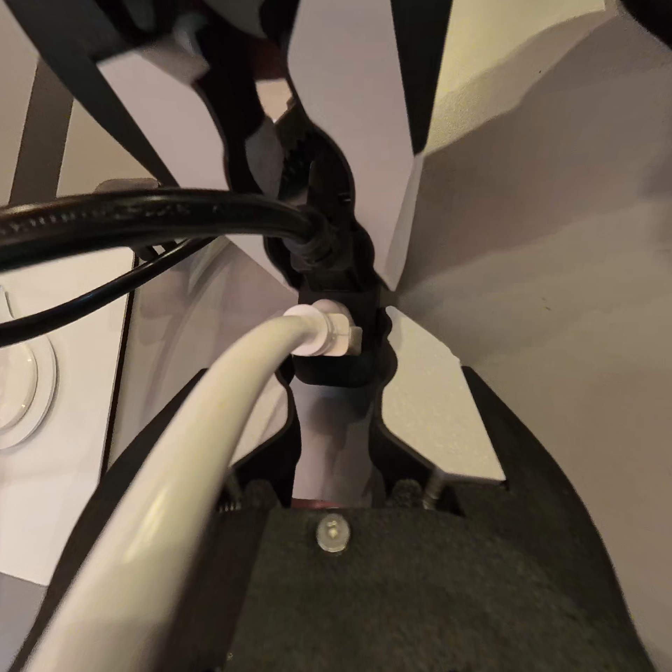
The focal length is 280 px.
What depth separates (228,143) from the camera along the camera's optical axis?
0.275 ft

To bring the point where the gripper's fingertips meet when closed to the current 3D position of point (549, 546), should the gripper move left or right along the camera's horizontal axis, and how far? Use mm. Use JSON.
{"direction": "right", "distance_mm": 38}

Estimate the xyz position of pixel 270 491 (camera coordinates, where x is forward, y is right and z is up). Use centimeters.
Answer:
(5.8, -1.3, -3.2)

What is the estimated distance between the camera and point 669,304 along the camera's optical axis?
126 mm

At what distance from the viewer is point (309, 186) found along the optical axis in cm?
13.4

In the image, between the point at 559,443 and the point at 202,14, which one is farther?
the point at 559,443

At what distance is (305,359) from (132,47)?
10.7 centimetres

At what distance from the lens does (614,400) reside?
0.412ft

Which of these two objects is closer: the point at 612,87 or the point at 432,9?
the point at 432,9

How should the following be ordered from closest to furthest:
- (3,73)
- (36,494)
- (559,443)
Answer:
(559,443)
(36,494)
(3,73)

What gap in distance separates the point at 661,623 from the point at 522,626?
147mm

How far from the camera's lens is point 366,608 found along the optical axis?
4.1 centimetres

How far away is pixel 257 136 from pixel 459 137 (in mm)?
115

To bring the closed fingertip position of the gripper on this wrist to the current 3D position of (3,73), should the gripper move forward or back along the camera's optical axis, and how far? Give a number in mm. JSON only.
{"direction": "forward", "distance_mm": 101}

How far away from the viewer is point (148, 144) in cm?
8.6

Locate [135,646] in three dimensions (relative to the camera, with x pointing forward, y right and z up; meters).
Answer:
(0.038, -0.027, -0.041)

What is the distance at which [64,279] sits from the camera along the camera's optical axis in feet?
0.637

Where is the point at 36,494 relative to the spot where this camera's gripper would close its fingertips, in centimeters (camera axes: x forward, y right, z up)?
(3.3, -18.7, -11.0)

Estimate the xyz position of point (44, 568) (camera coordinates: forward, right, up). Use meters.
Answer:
(0.168, -0.174, -0.138)

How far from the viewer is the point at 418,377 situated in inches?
3.43

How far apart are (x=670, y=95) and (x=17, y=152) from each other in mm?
429

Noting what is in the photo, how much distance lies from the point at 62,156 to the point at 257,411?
28.3 cm

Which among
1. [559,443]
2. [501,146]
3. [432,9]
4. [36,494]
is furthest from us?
[36,494]

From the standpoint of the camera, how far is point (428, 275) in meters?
0.150

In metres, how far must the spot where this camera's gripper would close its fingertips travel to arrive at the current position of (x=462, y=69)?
0.158

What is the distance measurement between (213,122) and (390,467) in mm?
105

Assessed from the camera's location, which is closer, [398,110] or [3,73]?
[398,110]
